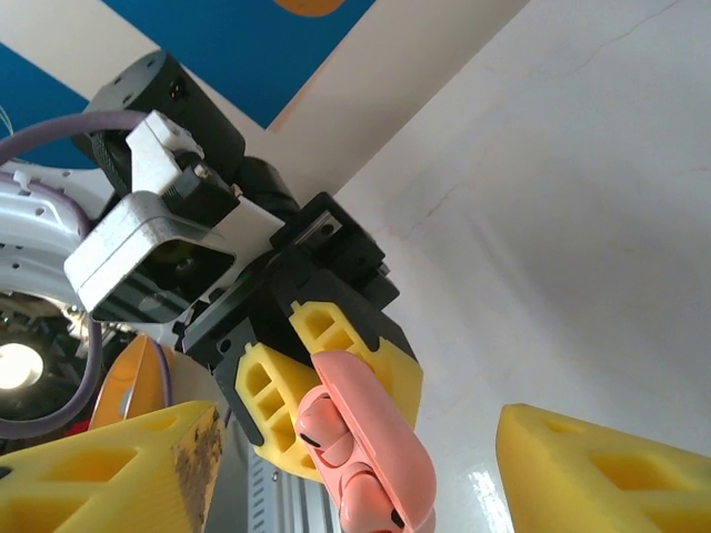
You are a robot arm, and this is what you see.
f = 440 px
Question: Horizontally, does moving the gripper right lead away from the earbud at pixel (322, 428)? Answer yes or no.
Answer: Yes.

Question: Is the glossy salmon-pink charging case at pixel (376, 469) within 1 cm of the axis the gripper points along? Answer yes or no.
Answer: No.

